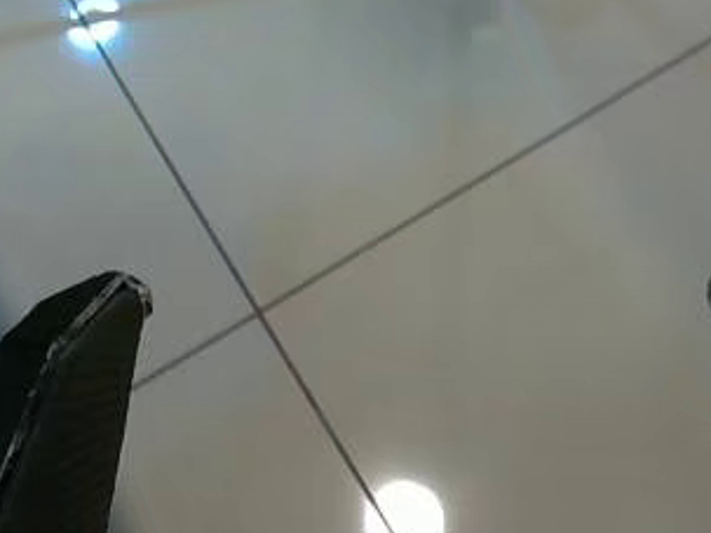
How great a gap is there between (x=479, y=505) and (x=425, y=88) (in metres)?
0.357

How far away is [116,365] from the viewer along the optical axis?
0.336ft

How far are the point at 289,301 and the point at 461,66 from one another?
10.18 inches

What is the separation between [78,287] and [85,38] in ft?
2.683

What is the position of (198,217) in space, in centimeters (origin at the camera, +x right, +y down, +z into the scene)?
(-13.0, -4.2, 79.1)

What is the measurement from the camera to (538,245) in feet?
2.509

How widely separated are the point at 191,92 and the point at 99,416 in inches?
30.37

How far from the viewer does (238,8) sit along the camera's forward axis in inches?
34.22

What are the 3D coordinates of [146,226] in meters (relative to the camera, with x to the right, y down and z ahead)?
(-0.172, -0.034, 0.790)

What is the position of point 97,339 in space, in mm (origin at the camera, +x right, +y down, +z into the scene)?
(-26, 7, 97)

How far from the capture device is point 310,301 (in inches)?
29.73

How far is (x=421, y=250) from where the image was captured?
0.769 meters

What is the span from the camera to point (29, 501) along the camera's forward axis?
0.078 meters

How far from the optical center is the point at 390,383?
2.352 ft

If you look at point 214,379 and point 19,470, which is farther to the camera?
point 214,379

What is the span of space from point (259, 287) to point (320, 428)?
0.416 ft

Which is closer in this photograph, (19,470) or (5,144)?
(19,470)

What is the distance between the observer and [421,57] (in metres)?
0.835

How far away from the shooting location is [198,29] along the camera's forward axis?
0.864 metres

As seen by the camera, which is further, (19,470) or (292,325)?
(292,325)

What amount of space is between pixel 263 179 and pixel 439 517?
1.022 feet
